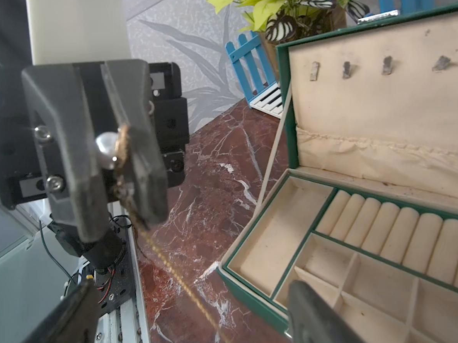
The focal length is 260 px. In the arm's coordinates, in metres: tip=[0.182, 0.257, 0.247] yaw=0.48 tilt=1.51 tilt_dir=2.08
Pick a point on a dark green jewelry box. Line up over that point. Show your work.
Dark green jewelry box: pixel (448, 142)
Spot straight below the gripper: (192, 291)
Error right in the picture ≈ 0.201 m
Error up in the picture ≈ 0.161 m
Picture right, in the arm's axes = (cos(yaw), sin(yaw)) = (cos(0.48), sin(0.48)) = (0.887, 0.462)
Picture up, in the arm's axes = (-sin(yaw), cos(yaw)) = (-0.462, 0.887)
Move = error right × picture right + error up × picture up = 0.201 × (0.887, 0.462) + 0.161 × (-0.462, 0.887) = (0.104, 0.236) m
Target = tip + move = (0.182, 0.257) + (0.104, 0.236) = (0.286, 0.493) m
Distance to move = √(0.104² + 0.236²) = 0.258 m
Lined up before moving (within 0.02 m)? 0.258 ≥ 0.02, so no
